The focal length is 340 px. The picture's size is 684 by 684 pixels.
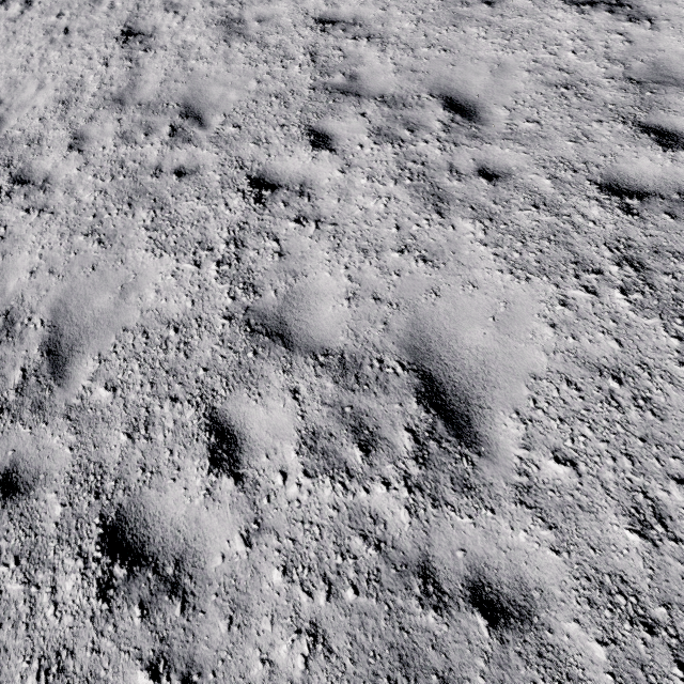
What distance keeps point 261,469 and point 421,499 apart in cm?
132

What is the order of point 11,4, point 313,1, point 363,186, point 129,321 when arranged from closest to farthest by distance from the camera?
point 129,321 < point 363,186 < point 313,1 < point 11,4

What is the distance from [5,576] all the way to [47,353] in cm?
210

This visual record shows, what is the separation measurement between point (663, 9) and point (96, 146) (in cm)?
882

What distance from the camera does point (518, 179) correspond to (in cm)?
393

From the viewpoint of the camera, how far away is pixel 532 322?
3.11 m

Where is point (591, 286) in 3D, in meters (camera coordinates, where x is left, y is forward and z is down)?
(-2.33, 3.20, -0.51)

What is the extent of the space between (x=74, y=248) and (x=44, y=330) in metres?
1.22

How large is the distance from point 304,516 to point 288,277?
2.36 m

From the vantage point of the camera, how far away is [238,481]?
2861 mm

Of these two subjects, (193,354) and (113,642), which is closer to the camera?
(113,642)

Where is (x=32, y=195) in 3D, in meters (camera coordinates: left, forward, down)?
(4.61, 5.10, -2.19)

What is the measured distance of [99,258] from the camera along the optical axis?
431 cm

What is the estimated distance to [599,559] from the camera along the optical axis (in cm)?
230

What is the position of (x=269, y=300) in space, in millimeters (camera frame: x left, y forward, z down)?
(768, 3643, -438)

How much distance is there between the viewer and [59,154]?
548 cm

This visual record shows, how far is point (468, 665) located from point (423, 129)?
542 centimetres

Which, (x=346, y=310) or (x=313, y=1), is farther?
(x=313, y=1)

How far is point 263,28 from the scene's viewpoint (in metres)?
6.41

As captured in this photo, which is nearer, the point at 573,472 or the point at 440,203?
the point at 573,472

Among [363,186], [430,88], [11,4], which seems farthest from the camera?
[11,4]

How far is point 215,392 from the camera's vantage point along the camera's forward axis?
3256 millimetres

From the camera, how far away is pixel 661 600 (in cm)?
216
